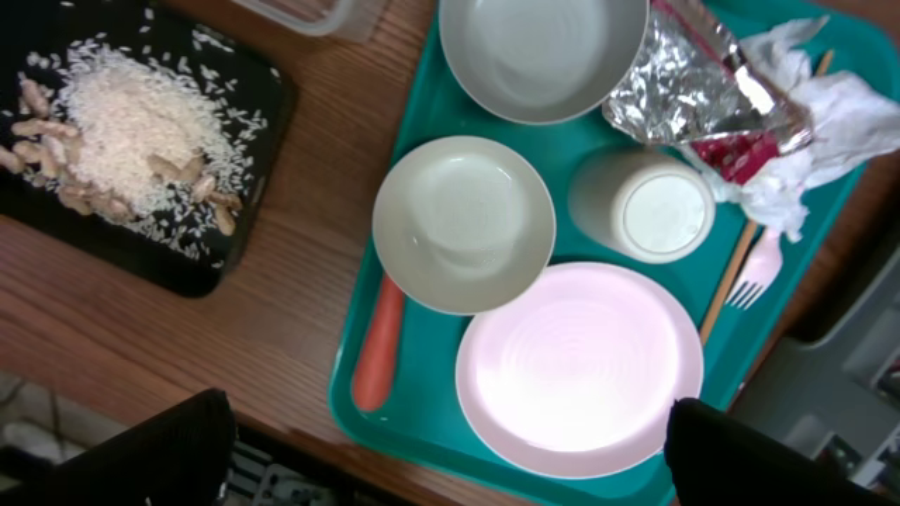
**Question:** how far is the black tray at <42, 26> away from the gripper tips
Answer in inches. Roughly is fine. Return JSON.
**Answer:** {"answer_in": 17}

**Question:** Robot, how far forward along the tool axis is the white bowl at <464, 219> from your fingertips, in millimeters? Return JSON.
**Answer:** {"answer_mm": 243}

